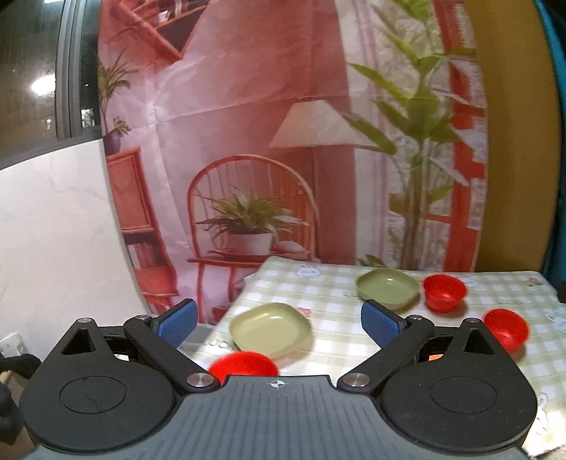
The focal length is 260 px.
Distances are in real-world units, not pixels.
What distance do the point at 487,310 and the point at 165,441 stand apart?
682mm

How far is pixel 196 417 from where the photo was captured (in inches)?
1.74

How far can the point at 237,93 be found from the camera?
2.062 ft

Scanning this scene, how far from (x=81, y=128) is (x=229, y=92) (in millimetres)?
785

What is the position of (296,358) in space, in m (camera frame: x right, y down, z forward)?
(0.025, 0.219, 0.429)

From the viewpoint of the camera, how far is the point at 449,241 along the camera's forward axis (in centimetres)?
66.0

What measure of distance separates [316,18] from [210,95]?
14.13 inches

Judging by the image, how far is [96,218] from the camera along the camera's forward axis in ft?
2.915

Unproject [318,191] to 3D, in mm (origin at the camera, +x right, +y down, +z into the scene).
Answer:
(100, -114, 708)

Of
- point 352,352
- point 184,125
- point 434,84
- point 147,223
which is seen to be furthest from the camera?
point 147,223

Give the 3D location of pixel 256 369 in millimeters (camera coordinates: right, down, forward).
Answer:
(-42, 226, 400)

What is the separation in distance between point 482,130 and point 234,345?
2.604 ft

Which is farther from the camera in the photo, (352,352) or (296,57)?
(296,57)

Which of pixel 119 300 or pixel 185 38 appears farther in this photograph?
pixel 119 300

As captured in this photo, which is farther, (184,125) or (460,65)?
(184,125)

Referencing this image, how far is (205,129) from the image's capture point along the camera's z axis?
67.9 cm

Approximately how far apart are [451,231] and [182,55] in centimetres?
92.7

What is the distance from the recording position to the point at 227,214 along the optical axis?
790 mm

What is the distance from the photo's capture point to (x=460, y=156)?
1.874 ft

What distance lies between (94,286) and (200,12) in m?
1.082

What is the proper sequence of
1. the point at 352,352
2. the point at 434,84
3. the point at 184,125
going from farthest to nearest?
the point at 184,125, the point at 434,84, the point at 352,352

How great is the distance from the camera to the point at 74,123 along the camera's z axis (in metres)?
0.816

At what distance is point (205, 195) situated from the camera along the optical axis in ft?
2.518
